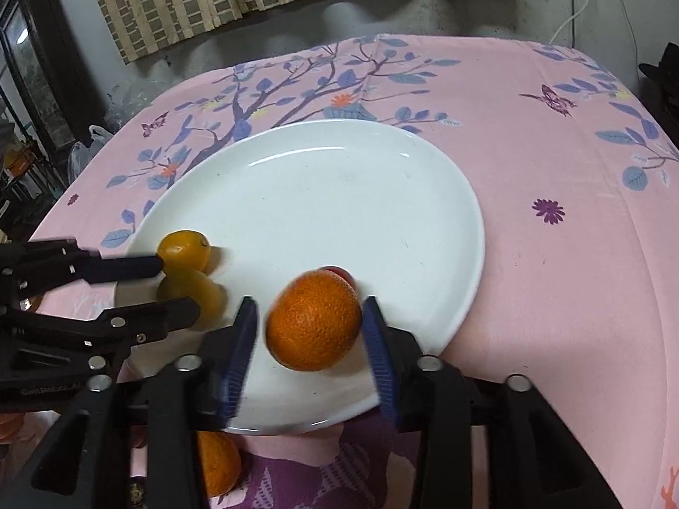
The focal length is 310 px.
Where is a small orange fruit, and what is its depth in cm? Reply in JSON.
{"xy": [315, 316], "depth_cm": 11.0}
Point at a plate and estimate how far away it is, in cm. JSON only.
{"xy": [360, 196], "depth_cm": 22.9}
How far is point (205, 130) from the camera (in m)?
0.394
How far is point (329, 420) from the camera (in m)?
0.106
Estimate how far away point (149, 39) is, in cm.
86.0
